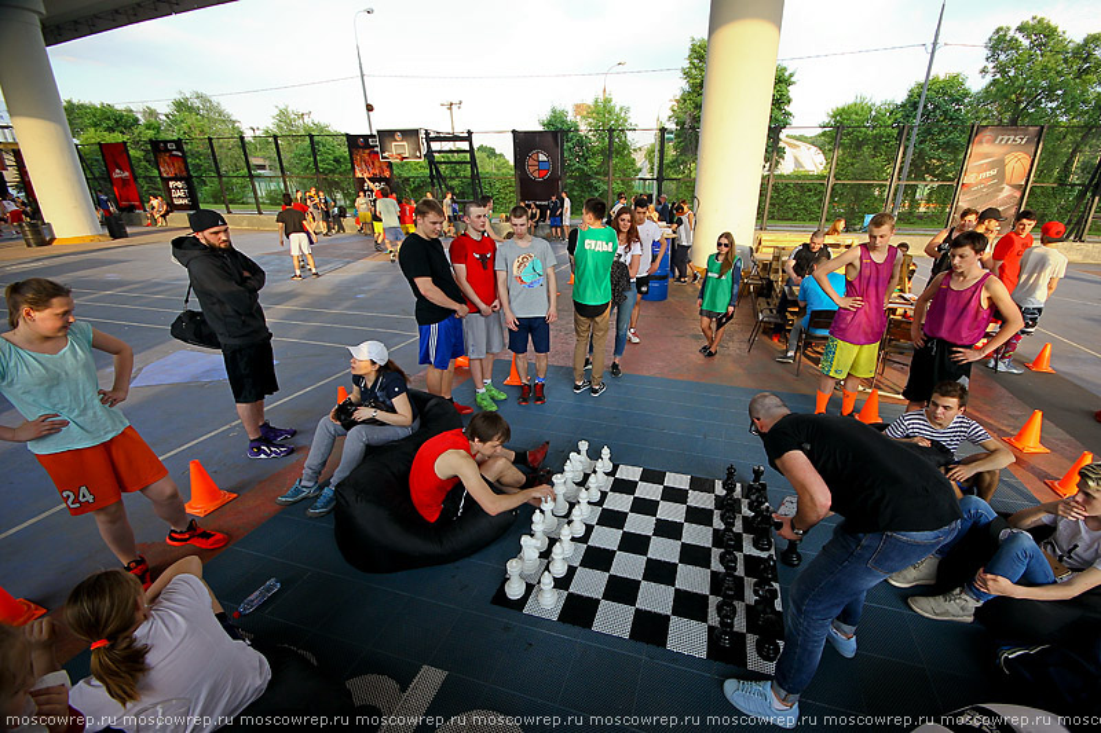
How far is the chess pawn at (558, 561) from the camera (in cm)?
287.5
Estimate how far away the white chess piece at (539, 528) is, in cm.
305.8
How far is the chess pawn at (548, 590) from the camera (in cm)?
266.4
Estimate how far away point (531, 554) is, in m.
2.879
